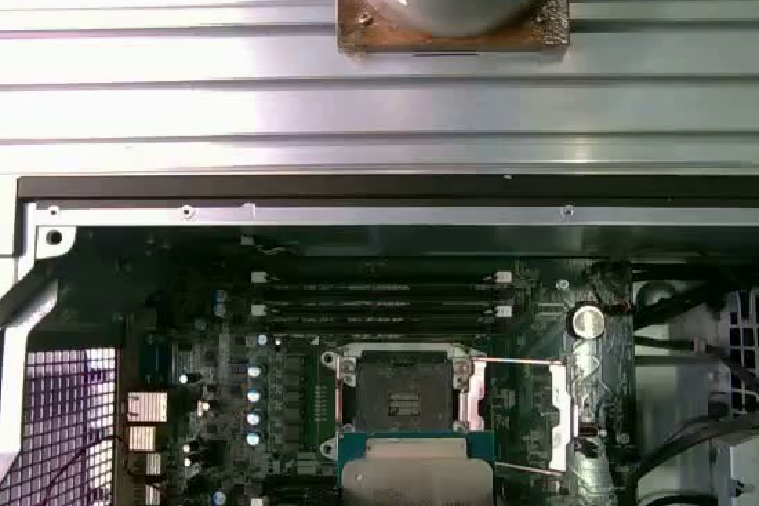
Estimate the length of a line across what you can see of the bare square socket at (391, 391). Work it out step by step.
True size ≈ 5.8 cm
Opposite edges: (356, 391), (451, 391)
Size in the image = 451 - 356 = 95 px
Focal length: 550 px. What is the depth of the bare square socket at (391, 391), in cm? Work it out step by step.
Distance from the camera = focal length × true size / size in the image = 550 × 5.8 / 95 = 33.6 cm
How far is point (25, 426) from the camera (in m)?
0.230
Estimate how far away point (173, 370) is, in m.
0.343
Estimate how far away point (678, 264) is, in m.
0.356
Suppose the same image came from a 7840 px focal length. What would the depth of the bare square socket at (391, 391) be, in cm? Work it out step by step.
Distance from the camera = focal length × true size / size in the image = 7840 × 5.8 / 95 = 478.7 cm
